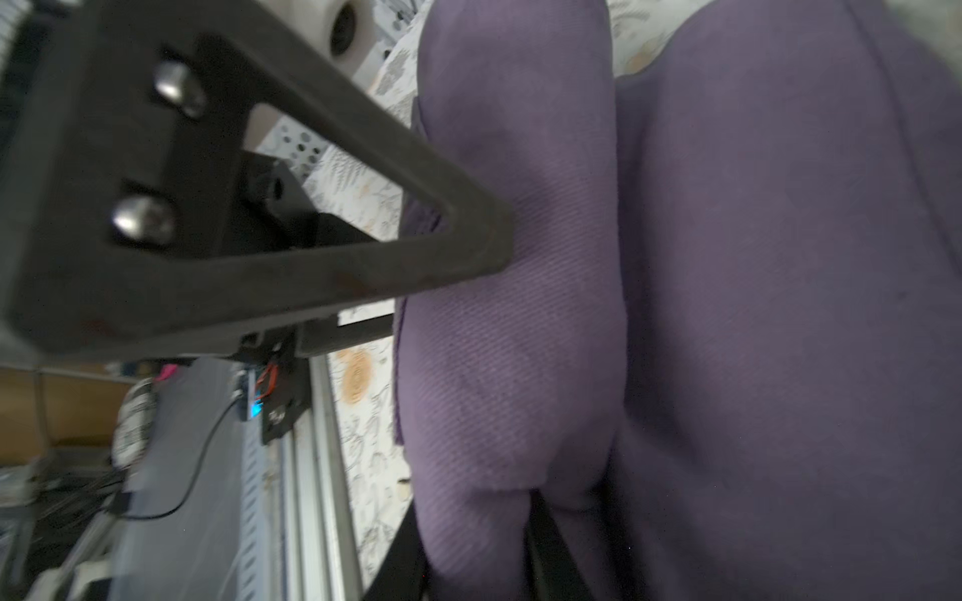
Please say distance from gripper finger tip until the cloth at (773, 316). Roughly is fine.
~9 cm
